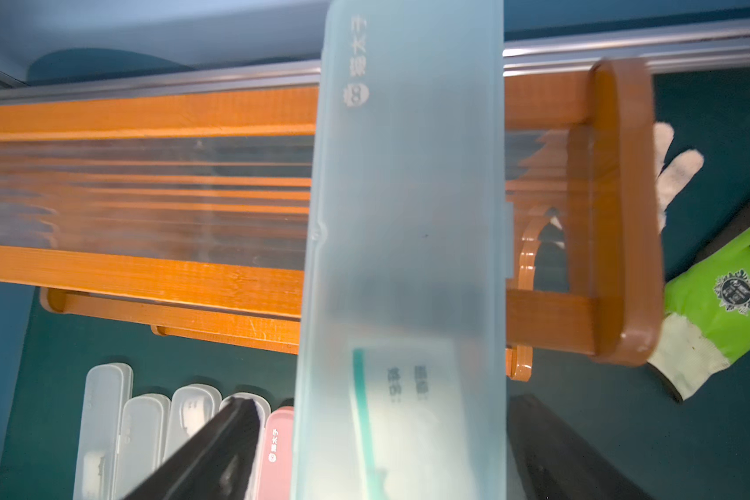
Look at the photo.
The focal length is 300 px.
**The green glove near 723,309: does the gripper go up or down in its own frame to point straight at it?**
down

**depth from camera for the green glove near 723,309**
315 millimeters

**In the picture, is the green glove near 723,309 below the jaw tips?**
no

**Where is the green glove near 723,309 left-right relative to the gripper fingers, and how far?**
right: 366 millimeters

